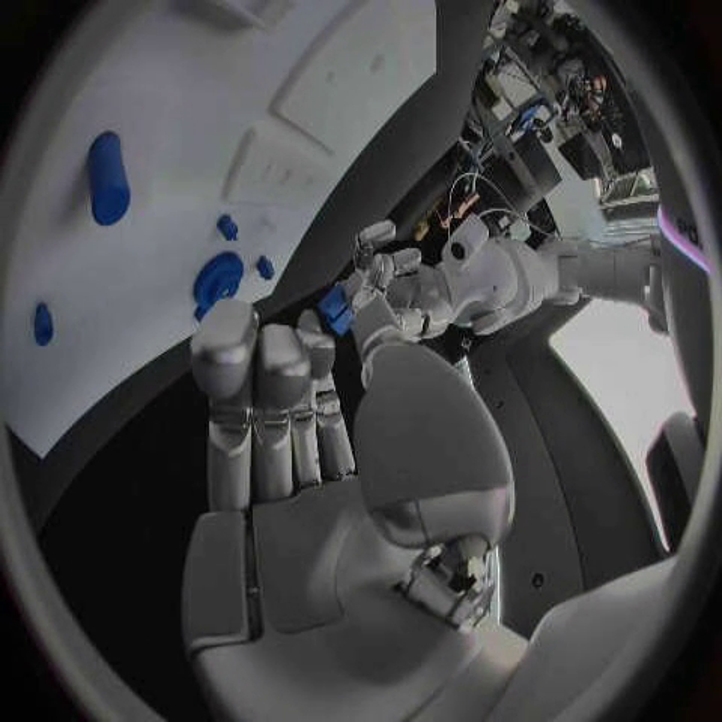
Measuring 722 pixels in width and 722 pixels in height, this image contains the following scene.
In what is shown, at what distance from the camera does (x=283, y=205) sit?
0.601 feet

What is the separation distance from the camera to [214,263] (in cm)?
15.7

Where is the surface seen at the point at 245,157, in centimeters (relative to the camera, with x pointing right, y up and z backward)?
(-7.8, 11.5, -10.2)

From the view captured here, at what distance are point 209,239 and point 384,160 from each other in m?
0.295

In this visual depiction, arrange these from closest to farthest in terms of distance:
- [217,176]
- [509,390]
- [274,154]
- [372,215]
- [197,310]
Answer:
1. [217,176]
2. [274,154]
3. [197,310]
4. [372,215]
5. [509,390]

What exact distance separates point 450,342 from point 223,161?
3.023 metres

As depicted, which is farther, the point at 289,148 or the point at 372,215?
the point at 372,215

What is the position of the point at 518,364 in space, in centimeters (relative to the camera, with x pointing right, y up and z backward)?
(180.0, -3.5, -180.7)

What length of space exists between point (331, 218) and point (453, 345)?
2831mm

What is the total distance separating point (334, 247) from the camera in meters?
0.470

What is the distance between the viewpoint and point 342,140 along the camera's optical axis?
0.167 m

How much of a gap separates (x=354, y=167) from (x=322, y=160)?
0.089 metres

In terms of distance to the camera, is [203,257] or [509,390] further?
[509,390]

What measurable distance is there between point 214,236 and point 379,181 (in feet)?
1.084

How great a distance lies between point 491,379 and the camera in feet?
6.846

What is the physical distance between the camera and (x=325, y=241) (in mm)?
389

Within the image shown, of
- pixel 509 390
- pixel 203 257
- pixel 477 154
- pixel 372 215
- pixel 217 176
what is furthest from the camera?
pixel 509 390

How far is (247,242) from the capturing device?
0.188 m

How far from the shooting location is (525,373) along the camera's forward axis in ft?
5.449

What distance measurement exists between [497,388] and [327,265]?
7.321 feet

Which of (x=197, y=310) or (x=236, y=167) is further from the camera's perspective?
(x=197, y=310)

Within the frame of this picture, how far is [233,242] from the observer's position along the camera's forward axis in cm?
16.9

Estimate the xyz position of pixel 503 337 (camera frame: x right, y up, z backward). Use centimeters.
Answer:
(194.8, 24.5, -224.2)
